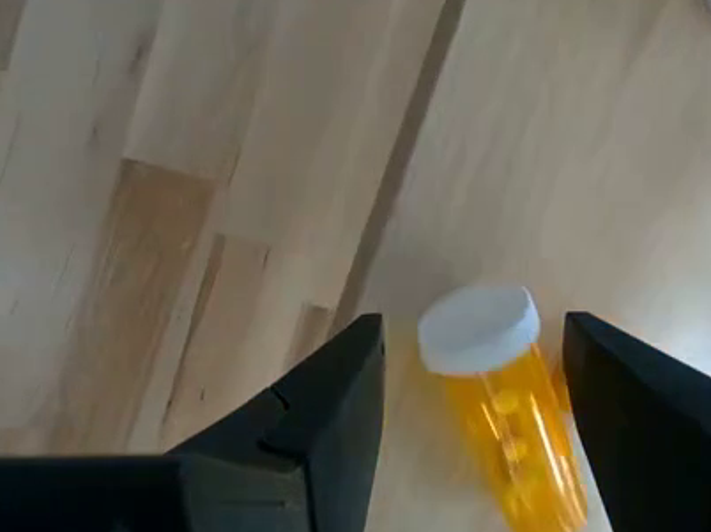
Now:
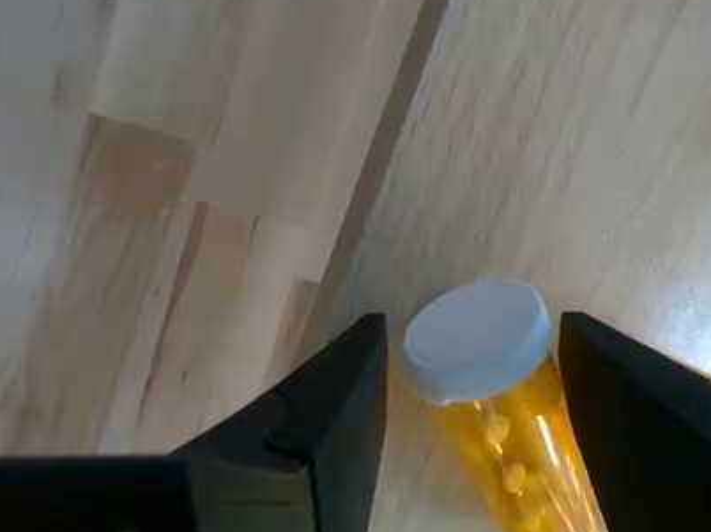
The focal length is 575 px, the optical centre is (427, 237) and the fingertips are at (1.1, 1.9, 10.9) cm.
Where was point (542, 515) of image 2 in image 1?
[533, 485]
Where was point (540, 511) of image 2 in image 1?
[532, 482]
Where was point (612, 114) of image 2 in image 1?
[583, 148]
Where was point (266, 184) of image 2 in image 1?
[277, 217]
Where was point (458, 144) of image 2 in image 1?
[456, 176]
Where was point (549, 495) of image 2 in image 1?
[542, 467]
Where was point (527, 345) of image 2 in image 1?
[518, 331]
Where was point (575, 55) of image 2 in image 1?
[549, 103]
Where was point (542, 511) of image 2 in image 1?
[534, 482]
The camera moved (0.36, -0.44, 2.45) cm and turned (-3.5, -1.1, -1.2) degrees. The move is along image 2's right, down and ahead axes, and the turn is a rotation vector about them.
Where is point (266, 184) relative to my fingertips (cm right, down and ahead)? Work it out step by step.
Match in image 1: (277, 217)
Lens distortion: small
With the camera's turn undone = (277, 217) rotated by (3.5, 1.1, 1.2) degrees = (289, 179)
Parallax in x = 289 - 266 = 23 px
Pixels from centre = 289 - 427 = -138 px
Depth = (focal length * move right - pixels from centre * move ahead) / parallax = (575 * 0.36 - (-138) * 2.45) / 23 = (207 - (-338.1)) / 23 = 545.1 / 23 = 23.7 cm
Right of the camera = (x - centre x) * depth / focal length = (266 - 427) * 23.7 / 575 = -6.6 cm
Down from the camera = (y - centre y) * depth / focal length = (184 - 237) * 23.7 / 575 = -2.2 cm
From the fingertips = (right, down, depth) - fingertips = (-6.6, -2.2, 23.7) - (1.1, 1.9, 10.9) = (-7.7, -4.1, 12.8) cm
Would the fingertips close on that exact spot? no
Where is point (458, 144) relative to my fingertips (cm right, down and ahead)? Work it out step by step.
Match in image 1: (456, 176)
Lens distortion: small, but there's too little parallax to triangulate reliably
Depth ~ 10.7 cm
Right of the camera = (x - centre x) * depth / focal length = (458 - 427) * 10.7 / 575 = 0.6 cm
Down from the camera = (y - centre y) * depth / focal length = (144 - 237) * 10.7 / 575 = -1.7 cm
From the fingertips = (right, down, depth) - fingertips = (0.6, -1.7, 10.7) - (1.1, 1.9, 10.9) = (-0.5, -3.6, -0.2) cm
Would the fingertips close on that exact spot? no
